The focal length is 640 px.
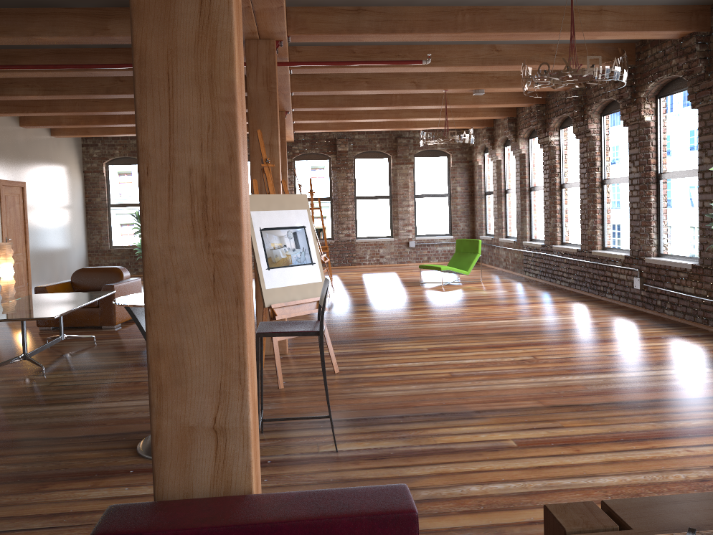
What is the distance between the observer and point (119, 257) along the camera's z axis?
15106 mm

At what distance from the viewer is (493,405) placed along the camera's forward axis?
14.8 ft

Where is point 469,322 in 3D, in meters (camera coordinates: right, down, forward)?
(1.37, 0.66, 7.75)

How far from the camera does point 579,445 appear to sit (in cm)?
372

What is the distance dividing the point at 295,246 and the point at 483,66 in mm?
3825

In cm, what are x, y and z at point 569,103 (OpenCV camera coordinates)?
(320, -246, 945)

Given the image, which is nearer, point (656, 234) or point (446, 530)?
point (446, 530)

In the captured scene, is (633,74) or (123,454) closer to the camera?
(123,454)

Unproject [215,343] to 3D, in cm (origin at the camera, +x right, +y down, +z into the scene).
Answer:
(-41, 22, 187)

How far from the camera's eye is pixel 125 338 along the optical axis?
7423 millimetres

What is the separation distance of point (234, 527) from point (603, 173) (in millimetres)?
8860

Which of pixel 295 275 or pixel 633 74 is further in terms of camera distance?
pixel 633 74

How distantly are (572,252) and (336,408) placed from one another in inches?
266

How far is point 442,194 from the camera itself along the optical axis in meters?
15.8

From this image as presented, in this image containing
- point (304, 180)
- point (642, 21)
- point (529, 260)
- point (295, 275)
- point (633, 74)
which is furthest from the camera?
point (304, 180)

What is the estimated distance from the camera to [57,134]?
12914 mm

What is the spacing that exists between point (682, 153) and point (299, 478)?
20.6 ft

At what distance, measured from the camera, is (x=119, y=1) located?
226 inches

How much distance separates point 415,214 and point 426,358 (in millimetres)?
10095

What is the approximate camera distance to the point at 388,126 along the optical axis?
1351 centimetres

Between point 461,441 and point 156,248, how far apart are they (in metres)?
2.60

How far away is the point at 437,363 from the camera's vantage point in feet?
19.0

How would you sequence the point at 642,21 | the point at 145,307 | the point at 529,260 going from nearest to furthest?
1. the point at 145,307
2. the point at 642,21
3. the point at 529,260
